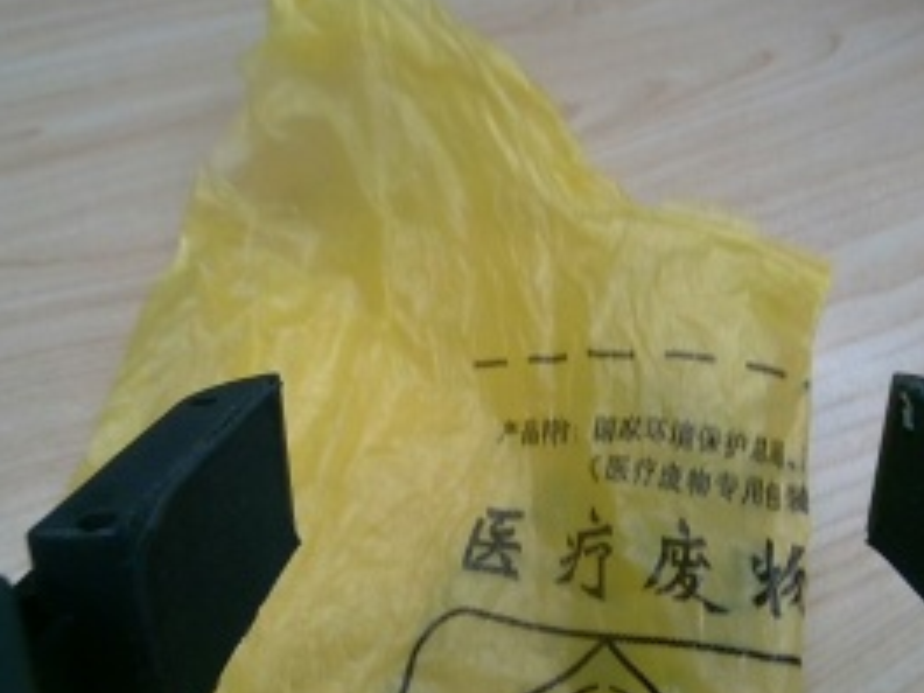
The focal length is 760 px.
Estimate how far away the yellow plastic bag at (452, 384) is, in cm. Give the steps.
Physical size ≈ 15.3 cm
Opposite edges: (128, 367), (806, 403)
Apparent size = √((806 - 128)² + (403 - 367)²) = 679 px
Depth = focal length × physical size / apparent size = 760 × 15.3 / 679 = 17.1 cm
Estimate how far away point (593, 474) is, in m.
0.150
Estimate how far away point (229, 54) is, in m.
0.272
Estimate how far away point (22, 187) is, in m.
0.225
